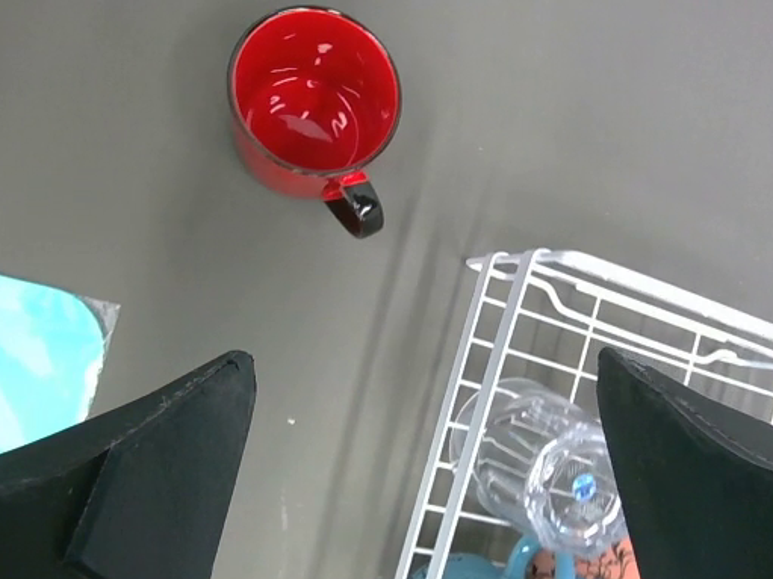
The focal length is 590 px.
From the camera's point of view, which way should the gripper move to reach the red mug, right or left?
Left
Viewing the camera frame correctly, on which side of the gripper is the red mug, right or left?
Left
